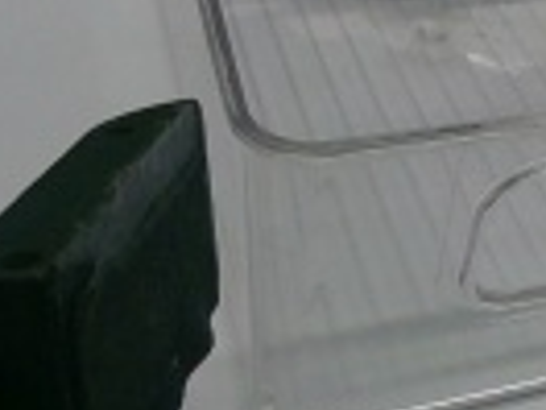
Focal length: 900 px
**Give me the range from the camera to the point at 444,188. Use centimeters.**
Approximately 12.5 centimeters.

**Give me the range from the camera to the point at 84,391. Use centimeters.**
Approximately 7.8 centimeters.

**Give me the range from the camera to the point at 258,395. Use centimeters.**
Approximately 17.6 centimeters.

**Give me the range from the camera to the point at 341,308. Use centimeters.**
Approximately 14.2 centimeters.

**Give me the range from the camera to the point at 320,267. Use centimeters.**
Approximately 13.3 centimeters.

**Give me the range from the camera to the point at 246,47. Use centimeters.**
Approximately 26.3 centimeters.

